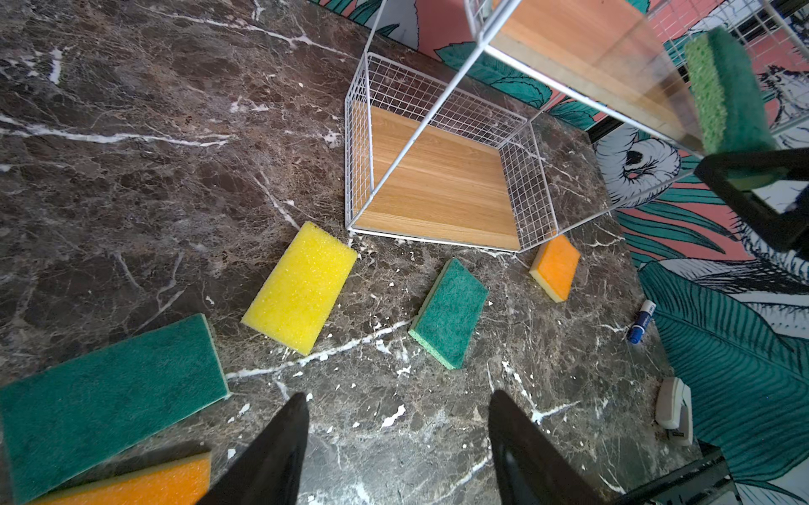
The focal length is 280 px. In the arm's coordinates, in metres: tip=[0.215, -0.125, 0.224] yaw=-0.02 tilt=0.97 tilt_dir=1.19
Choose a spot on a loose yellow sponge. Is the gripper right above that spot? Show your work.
Loose yellow sponge: pixel (301, 286)
Going straight down, the gripper lands at: (289, 390)
Offset right in the picture ~ -0.003 m
Offset up in the picture ~ 0.089 m
Picture right, in the arm's axes = (cos(yaw), sin(yaw)) = (cos(-0.02), sin(-0.02)) = (1.000, -0.020)
Picture up, in the arm's axes = (-sin(yaw), cos(yaw)) = (0.020, 1.000)
Move = offset right * picture right + offset up * picture up = -0.003 * (1.000, -0.020) + 0.089 * (0.020, 1.000) = (-0.001, 0.089) m
Goal = tip + move = (0.215, -0.125) + (-0.001, 0.089) = (0.214, -0.036) m
Length of the move = sqrt((-0.001)**2 + 0.089**2) = 0.089 m
Lined up (within 0.02 m)? 0.089 >= 0.02, so no
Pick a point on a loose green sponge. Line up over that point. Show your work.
Loose green sponge: pixel (451, 312)
Going straight down, the gripper lands at: (289, 390)
Offset right in the picture ~ 0.181 m
Offset up in the picture ~ 0.079 m
Picture right, in the arm's axes = (cos(yaw), sin(yaw)) = (cos(-0.02), sin(-0.02)) = (1.000, -0.020)
Picture up, in the arm's axes = (-sin(yaw), cos(yaw)) = (0.020, 1.000)
Move = offset right * picture right + offset up * picture up = 0.181 * (1.000, -0.020) + 0.079 * (0.020, 1.000) = (0.183, 0.075) m
Goal = tip + move = (0.215, -0.125) + (0.183, 0.075) = (0.398, -0.050) m
Length of the move = sqrt(0.183**2 + 0.075**2) = 0.198 m
Lined up before moving (within 0.02 m)? 0.198 >= 0.02, so no
